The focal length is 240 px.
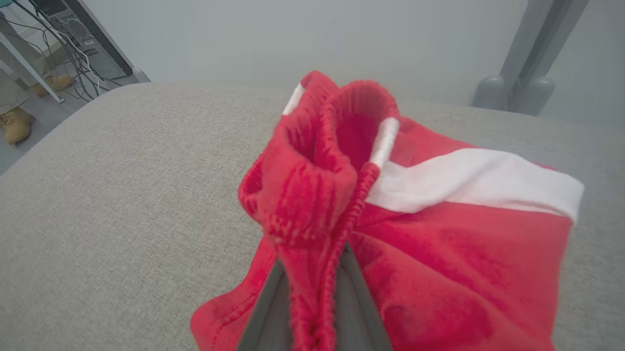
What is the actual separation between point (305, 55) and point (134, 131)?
1.147 feet

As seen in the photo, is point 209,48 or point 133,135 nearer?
point 133,135

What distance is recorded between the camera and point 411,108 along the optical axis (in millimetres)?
226

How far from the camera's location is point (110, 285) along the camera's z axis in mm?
169

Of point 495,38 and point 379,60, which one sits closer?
point 495,38

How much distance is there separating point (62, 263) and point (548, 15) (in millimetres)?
630

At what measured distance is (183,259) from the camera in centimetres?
16.8

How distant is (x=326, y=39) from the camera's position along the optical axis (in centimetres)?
44.8

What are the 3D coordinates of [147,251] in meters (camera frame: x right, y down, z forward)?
(-0.124, 0.043, 0.179)

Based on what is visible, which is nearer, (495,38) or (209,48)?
(495,38)

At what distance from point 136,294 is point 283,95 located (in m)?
0.232

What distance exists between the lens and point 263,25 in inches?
18.56

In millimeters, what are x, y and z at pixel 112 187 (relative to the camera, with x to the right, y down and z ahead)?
(-204, -7, 241)

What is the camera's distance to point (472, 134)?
18.8 centimetres

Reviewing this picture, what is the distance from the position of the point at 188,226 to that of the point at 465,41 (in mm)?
467

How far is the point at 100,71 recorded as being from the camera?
101.2cm

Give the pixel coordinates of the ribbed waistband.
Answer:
(312, 209)

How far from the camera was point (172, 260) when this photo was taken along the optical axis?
169 mm
